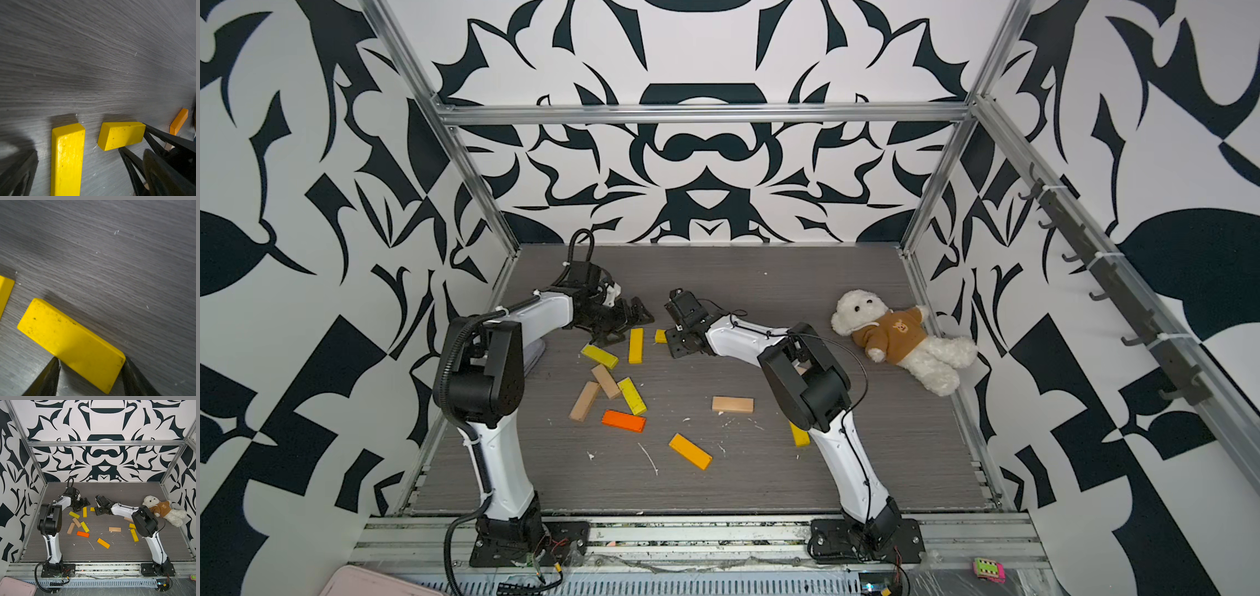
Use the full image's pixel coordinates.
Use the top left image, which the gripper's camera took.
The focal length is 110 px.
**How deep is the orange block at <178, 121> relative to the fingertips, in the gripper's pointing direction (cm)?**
~17.8 cm

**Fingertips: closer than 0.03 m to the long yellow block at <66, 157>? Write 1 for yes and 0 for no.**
1

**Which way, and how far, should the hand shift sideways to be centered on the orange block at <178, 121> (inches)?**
right by 10.1 in

